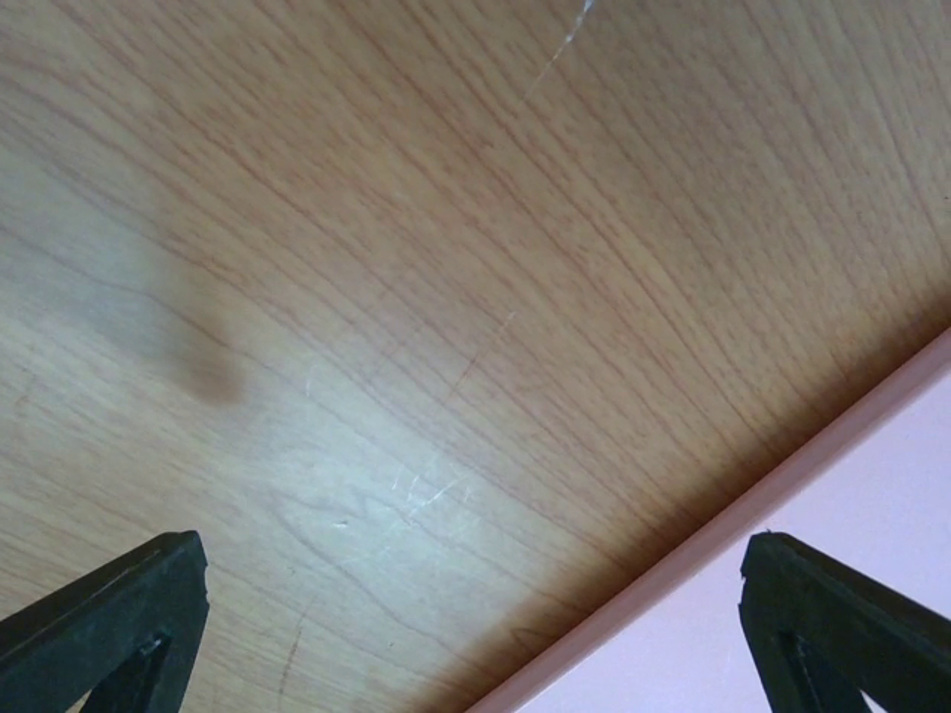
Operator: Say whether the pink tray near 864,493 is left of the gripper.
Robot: Nope.
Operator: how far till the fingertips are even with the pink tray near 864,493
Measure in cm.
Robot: 6.7
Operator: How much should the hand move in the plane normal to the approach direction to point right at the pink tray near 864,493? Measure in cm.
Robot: right 11.6, then down 3.6
